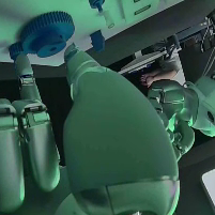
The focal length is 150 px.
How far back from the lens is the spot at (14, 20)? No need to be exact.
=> It's about 10 cm away.
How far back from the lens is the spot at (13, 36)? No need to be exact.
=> It's about 12 cm away.
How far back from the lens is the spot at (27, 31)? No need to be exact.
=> It's about 11 cm away.
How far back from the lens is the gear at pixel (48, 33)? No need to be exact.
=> It's about 12 cm away.
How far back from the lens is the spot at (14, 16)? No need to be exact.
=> It's about 9 cm away.
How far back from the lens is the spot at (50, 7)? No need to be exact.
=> It's about 11 cm away.
